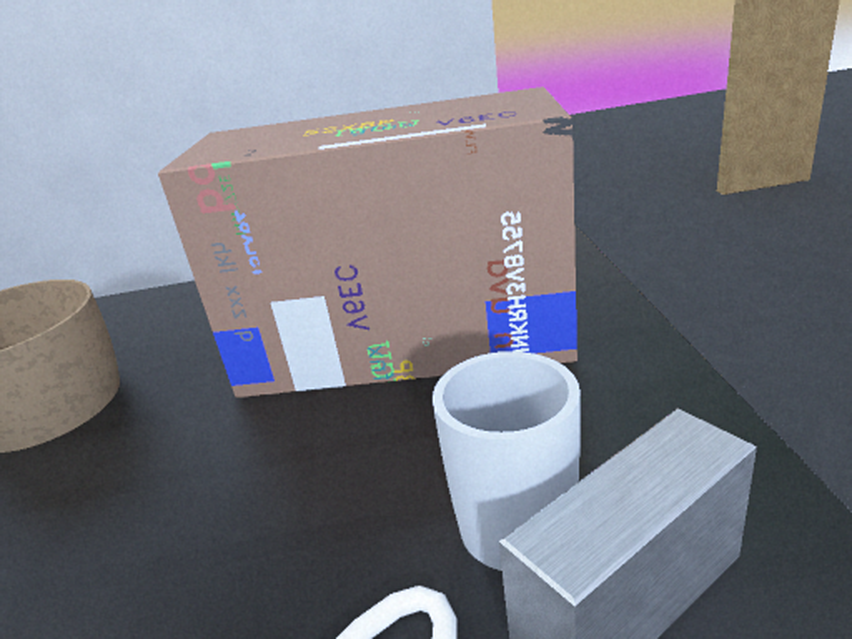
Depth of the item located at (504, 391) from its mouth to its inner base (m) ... 0.045
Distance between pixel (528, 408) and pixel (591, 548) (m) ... 0.057
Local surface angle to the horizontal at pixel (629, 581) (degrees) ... 90
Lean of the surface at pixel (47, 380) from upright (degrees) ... 3
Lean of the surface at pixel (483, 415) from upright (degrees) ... 2
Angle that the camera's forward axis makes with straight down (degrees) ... 61
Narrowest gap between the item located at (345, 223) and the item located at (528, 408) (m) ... 0.060
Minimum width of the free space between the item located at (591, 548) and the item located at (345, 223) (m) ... 0.080
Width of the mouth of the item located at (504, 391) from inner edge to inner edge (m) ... 0.032
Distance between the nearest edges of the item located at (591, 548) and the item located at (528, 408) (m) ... 0.009
